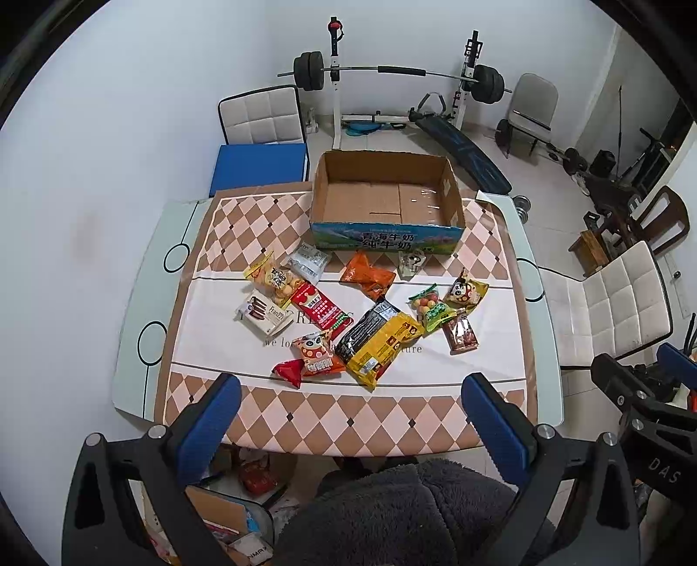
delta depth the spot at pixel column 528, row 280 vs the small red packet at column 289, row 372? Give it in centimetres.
8.7

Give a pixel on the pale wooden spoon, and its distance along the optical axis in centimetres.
not in view

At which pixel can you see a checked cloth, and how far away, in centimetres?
column 349, row 414, 49.2 centimeters

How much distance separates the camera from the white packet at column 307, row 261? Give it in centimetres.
63.2

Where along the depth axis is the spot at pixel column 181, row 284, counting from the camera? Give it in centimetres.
62.9

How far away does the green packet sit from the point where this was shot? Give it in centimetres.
54.4

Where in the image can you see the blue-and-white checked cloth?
blue-and-white checked cloth not found

